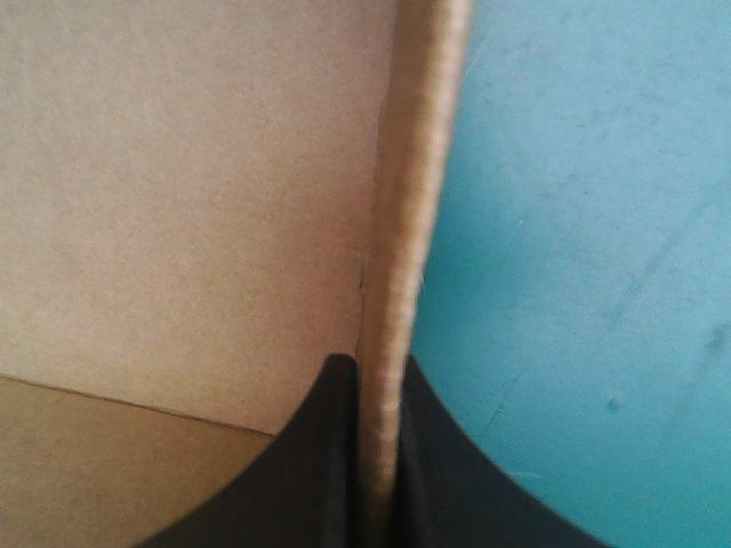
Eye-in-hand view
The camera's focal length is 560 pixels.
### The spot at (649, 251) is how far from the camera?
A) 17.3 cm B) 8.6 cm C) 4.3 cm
A

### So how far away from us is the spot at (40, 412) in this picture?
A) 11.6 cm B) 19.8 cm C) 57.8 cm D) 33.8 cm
B

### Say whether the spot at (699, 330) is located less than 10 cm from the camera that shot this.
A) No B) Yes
A

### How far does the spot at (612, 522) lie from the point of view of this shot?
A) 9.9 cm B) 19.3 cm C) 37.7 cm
B

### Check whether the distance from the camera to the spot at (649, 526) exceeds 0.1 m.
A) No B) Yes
B

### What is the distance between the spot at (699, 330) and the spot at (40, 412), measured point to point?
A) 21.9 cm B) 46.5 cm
A

